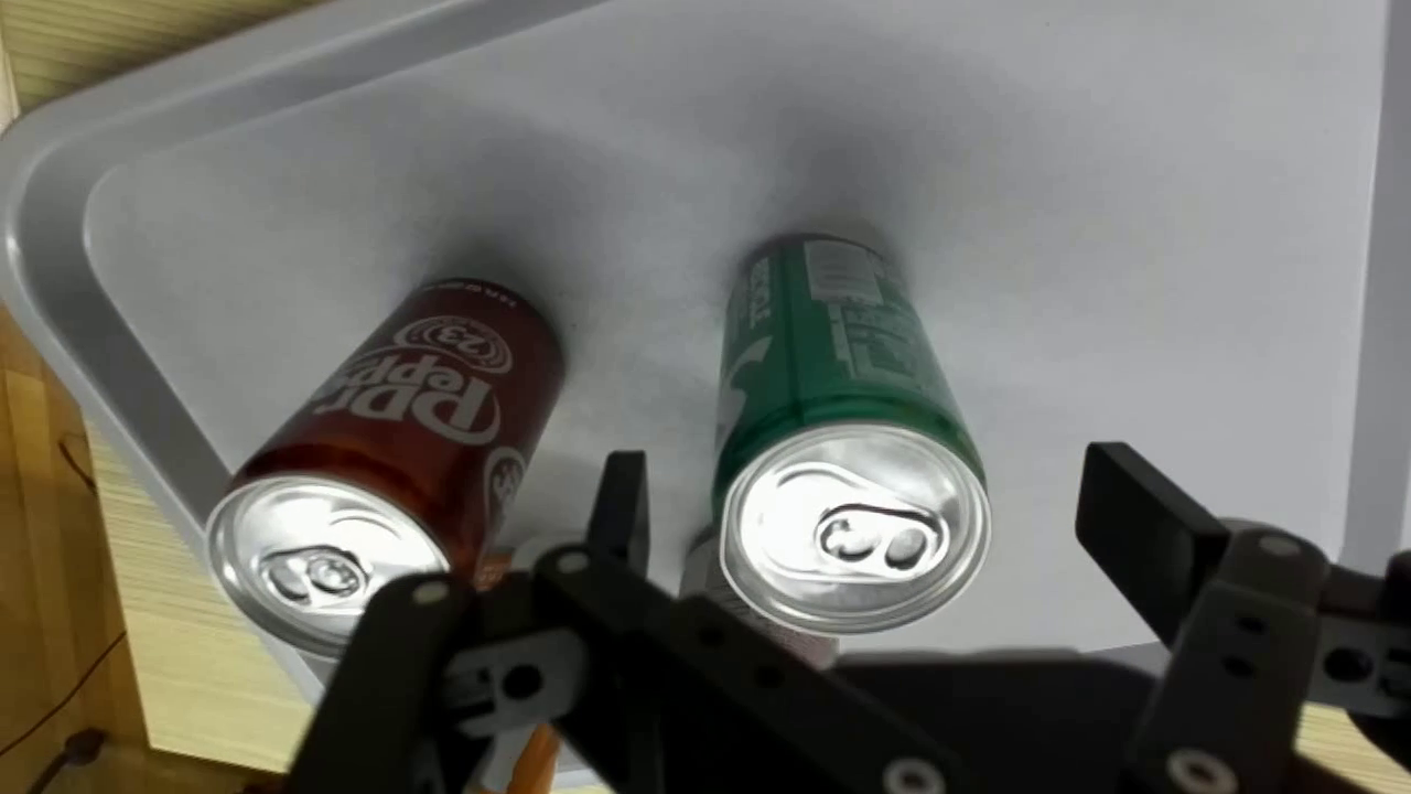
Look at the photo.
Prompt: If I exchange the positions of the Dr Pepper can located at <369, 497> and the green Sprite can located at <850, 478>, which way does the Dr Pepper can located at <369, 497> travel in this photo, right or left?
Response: right

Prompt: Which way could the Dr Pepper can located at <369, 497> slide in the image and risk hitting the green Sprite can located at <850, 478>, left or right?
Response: right

